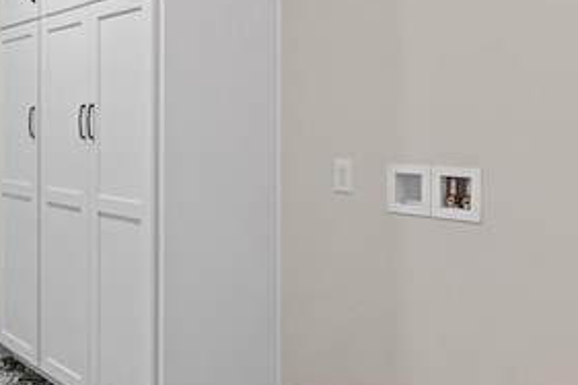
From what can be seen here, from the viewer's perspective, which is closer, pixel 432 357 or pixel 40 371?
pixel 432 357

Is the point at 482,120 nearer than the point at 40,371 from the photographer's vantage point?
Yes

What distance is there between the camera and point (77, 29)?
95.6 inches

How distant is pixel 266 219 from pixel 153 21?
904 millimetres

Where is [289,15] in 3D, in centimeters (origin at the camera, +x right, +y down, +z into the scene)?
(-1, -70, 252)

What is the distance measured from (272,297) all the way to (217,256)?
0.38 m

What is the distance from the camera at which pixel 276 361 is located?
269 centimetres

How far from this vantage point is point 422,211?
2.26 meters

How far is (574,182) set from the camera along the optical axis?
6.47ft

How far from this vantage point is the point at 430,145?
2.23m

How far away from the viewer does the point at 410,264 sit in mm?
2314

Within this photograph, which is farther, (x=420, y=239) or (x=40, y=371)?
(x=40, y=371)

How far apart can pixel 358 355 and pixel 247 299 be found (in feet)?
1.43

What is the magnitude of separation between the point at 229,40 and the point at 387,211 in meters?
0.82

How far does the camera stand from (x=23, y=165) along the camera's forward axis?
9.27 feet

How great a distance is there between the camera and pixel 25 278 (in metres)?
2.87

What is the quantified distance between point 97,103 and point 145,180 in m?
0.41

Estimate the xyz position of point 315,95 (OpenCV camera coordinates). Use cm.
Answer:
(9, -37, 248)

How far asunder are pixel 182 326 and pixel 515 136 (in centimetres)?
122

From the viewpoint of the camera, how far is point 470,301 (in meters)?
2.20

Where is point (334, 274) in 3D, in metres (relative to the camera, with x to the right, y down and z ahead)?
(0.15, 0.30, 2.50)
